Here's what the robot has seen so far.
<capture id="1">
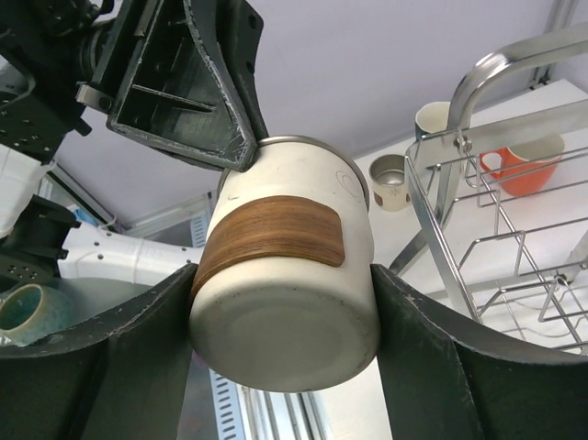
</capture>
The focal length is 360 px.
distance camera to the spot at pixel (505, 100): 78.1 cm
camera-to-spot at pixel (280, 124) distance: 73.4 cm
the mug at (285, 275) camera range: 10.1 cm
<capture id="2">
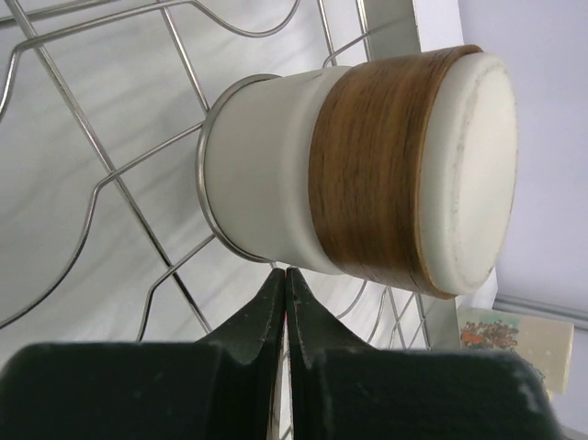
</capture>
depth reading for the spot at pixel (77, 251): 14.4 cm
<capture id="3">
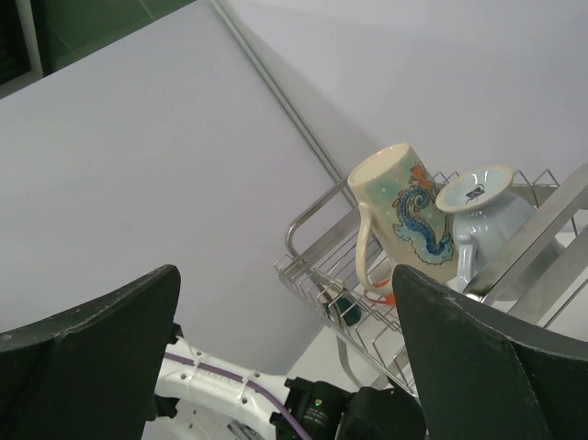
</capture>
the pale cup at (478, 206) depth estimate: 28.6 cm
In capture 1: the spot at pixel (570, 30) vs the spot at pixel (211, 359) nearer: the spot at pixel (211, 359)
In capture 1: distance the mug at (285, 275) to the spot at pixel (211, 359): 4.3 cm
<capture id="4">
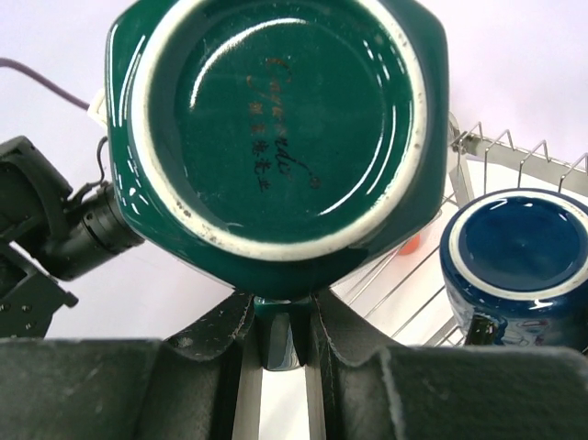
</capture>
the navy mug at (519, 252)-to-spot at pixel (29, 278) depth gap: 7.3 cm
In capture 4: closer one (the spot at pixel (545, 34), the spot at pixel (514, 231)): the spot at pixel (514, 231)
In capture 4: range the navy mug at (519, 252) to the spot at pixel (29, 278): 32.5 cm
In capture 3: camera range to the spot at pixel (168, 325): 13.5 cm
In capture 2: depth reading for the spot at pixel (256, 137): 12.9 cm
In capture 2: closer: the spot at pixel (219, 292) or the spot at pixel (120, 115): the spot at pixel (120, 115)
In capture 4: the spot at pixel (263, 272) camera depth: 8.5 cm
